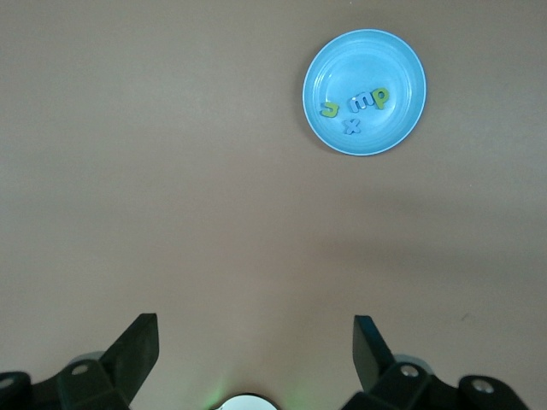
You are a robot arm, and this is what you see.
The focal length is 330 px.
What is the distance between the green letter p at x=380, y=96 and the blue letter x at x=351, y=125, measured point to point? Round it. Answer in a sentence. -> Measured in 3D, the distance from the green letter p at x=380, y=96 to the blue letter x at x=351, y=125 is 3 in.
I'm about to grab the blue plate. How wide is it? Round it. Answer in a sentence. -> For the blue plate, the width is 8 in.
